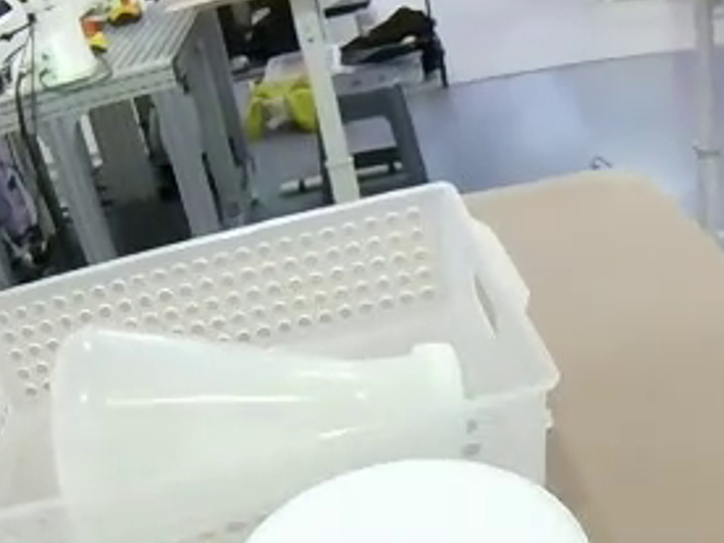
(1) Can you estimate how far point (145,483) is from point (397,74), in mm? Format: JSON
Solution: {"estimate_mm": 3485}
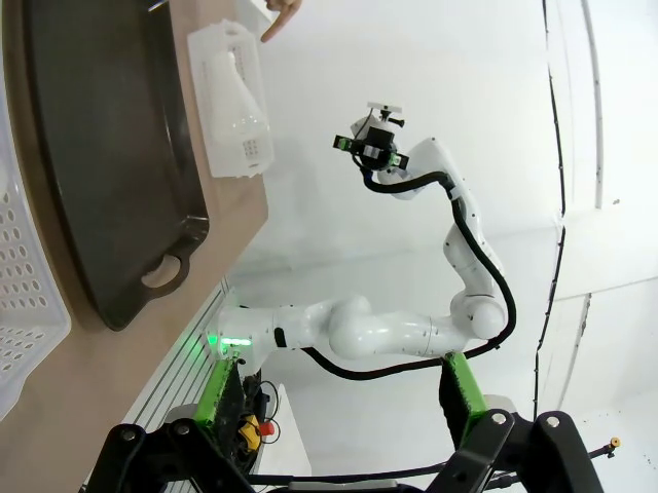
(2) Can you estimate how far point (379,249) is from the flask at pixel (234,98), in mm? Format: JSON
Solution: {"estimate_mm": 1167}
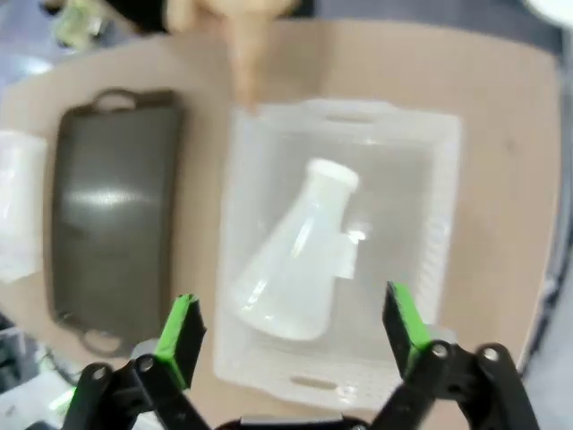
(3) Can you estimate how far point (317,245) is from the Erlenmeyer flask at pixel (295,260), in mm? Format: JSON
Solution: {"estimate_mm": 26}
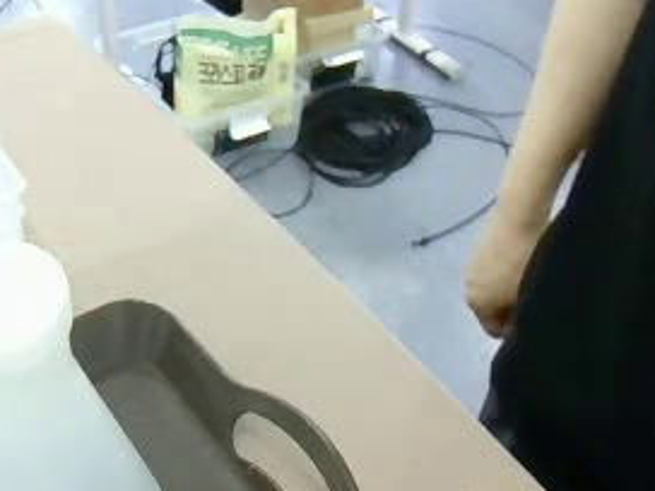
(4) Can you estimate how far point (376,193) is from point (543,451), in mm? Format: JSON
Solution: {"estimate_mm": 1453}
